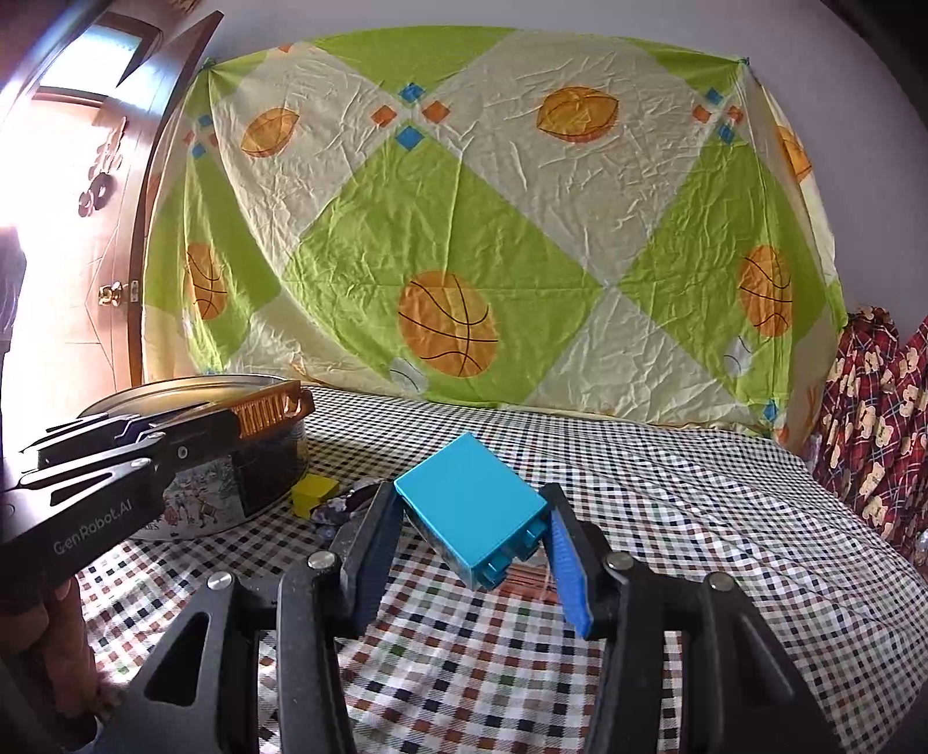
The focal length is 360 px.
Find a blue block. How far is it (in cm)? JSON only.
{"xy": [472, 512], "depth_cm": 10.0}
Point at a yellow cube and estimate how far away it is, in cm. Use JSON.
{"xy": [312, 493], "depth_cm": 23.6}
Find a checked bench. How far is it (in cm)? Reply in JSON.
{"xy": [695, 521], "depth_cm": 25.3}
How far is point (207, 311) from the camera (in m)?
0.55
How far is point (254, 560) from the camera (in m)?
0.18
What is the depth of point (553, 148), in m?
0.43
